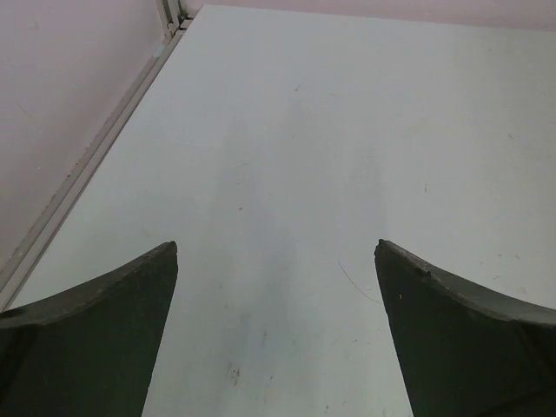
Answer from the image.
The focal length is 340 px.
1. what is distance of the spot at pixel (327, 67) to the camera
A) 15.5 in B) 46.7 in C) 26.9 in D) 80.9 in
A
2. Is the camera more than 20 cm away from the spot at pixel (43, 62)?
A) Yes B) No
A
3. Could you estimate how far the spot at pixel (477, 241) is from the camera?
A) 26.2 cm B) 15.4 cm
A
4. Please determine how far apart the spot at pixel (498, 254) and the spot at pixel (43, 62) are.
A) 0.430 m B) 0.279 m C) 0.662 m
A
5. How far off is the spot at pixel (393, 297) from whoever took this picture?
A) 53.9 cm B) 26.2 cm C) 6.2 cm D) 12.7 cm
D
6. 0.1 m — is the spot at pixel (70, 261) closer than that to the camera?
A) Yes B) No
B
